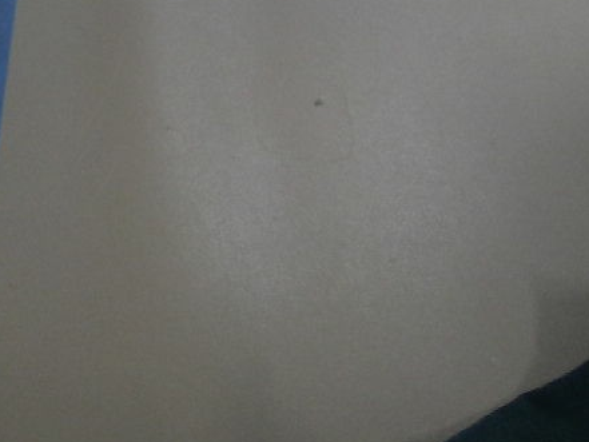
- the spot at 134,47 vs the spot at 90,363 nearer: the spot at 90,363
- depth excess of the spot at 502,302 over the spot at 249,431: 4.0 cm
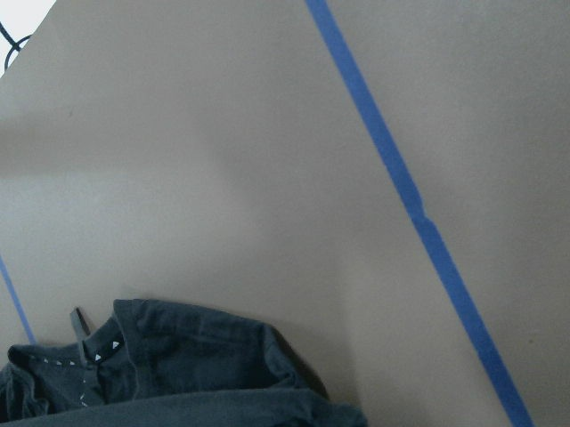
- the spot at 25,148 vs the spot at 231,28 nearer: the spot at 231,28
- depth excess of the spot at 18,240 over the spot at 509,275: 19.5 cm
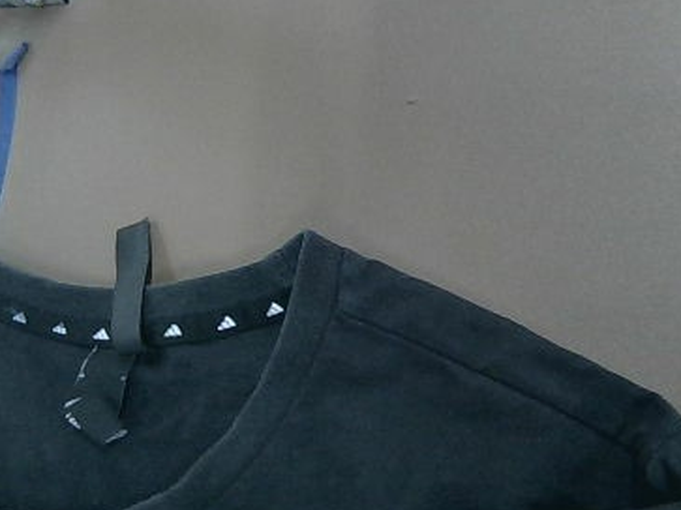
- the spot at 317,334 vs the spot at 257,42 nearer: the spot at 317,334
- depth excess of the spot at 100,156 over the spot at 569,122: 6.7 cm
